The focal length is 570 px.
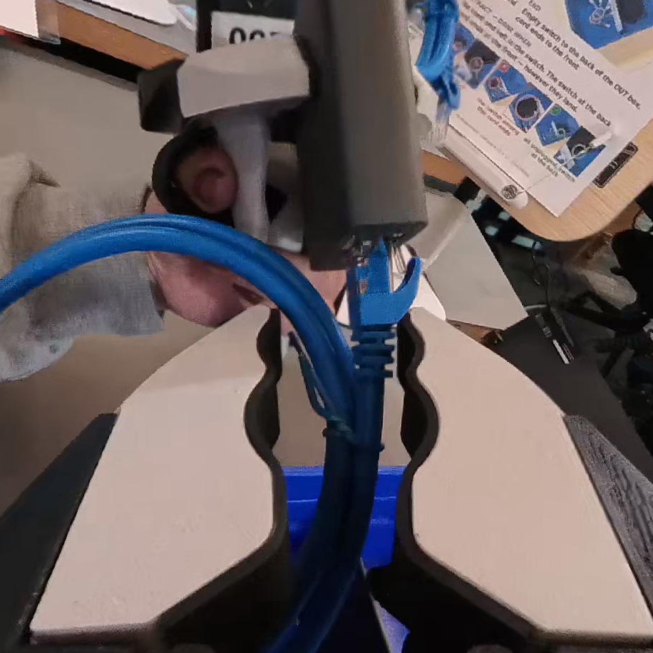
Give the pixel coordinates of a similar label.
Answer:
(252,33)

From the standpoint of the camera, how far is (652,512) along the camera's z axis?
74mm

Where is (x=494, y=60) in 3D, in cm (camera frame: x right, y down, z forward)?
(14.3, -22.1, 48.5)

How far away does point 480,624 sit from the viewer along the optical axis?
0.07m

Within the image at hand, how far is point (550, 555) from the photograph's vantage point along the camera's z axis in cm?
6.9

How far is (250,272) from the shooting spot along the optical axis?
0.416 ft

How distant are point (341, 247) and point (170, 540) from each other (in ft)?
0.23

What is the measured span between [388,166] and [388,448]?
1.215 feet

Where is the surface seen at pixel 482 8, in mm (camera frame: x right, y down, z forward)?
(132, -263, 483)

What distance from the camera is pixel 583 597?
6.4 centimetres

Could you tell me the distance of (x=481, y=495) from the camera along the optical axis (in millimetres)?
78

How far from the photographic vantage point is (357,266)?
0.396ft

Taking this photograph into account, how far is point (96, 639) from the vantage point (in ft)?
0.20
